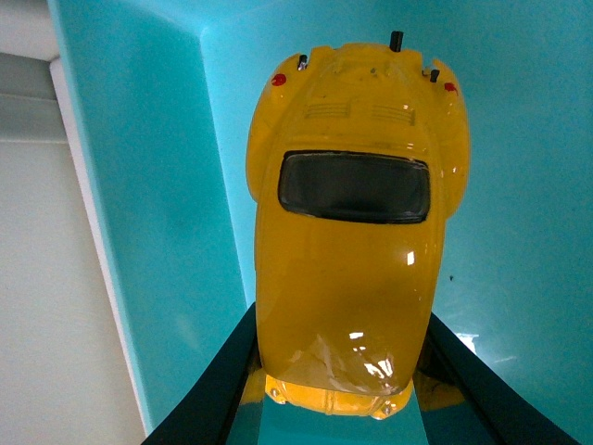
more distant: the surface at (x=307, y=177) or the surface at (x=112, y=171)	surface at (x=112, y=171)
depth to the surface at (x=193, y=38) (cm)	24.4
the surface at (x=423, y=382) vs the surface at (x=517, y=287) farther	surface at (x=517, y=287)
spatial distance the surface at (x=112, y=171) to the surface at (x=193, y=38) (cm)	11.9
